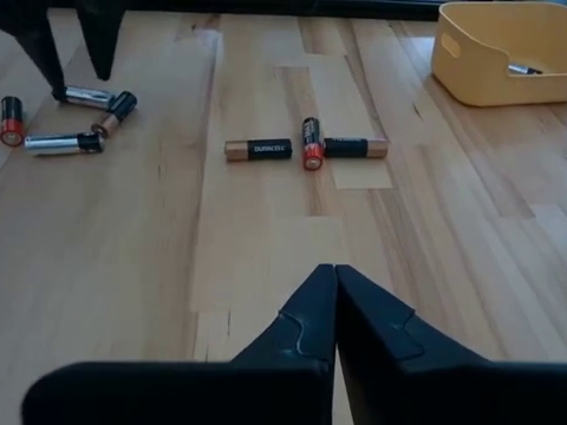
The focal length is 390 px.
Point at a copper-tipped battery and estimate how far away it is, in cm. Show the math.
Position in the image: (341, 146)
Edges: (325, 148), (388, 148)
Apparent span = 388 − 325 = 63 px
Physical span ≈ 4.8 cm
Distance = focal length × physical span / apparent span = 390 × 4.8 / 63 = 29.7 cm
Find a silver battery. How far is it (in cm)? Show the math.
Position in the image: (82, 96)
Edges: (65, 93), (111, 101)
Apparent span = √((111 − 65)² + (101 − 93)²) = 47 px
Physical span ≈ 3.9 cm
Distance = focal length × physical span / apparent span = 390 × 3.9 / 47 = 32.4 cm
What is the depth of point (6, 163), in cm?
26.6
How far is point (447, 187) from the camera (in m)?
0.280
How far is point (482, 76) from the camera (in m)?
0.332
